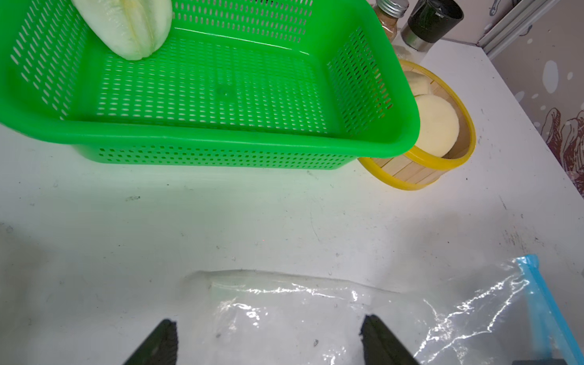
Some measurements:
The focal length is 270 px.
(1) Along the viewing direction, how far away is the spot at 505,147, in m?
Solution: About 0.524 metres from the camera.
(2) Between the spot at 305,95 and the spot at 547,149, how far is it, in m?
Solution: I'd say 0.518 metres.
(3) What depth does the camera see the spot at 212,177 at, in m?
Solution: 0.282 metres, roughly.
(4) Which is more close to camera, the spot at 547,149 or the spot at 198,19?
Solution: The spot at 198,19 is the nearer one.
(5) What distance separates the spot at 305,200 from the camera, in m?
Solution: The camera is 0.315 metres from the spot at 305,200.
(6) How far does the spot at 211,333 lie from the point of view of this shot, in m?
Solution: Close to 0.223 metres.
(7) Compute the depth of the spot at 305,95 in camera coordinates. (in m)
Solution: Its depth is about 0.385 metres.
